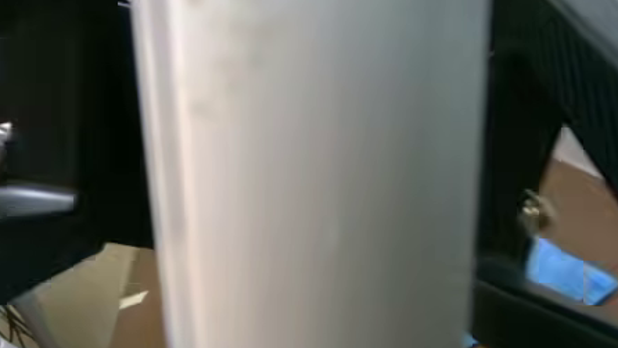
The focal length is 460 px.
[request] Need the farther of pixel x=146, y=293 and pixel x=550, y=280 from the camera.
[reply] Looks like pixel x=146, y=293.
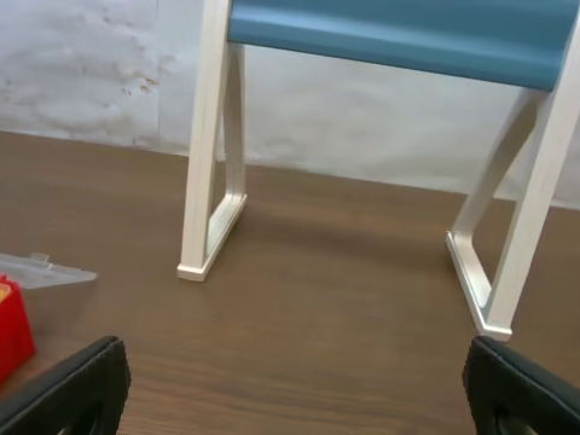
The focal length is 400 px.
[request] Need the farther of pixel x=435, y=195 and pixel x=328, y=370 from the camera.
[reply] Looks like pixel x=435, y=195.
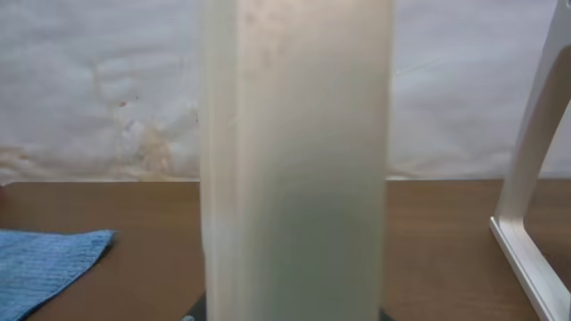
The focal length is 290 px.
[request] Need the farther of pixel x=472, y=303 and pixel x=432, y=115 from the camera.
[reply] Looks like pixel x=432, y=115.
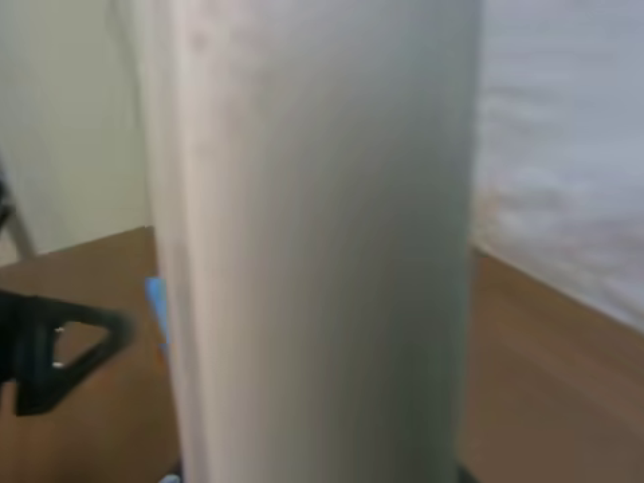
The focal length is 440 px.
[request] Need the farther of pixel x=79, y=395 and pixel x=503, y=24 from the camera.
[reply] Looks like pixel x=503, y=24.
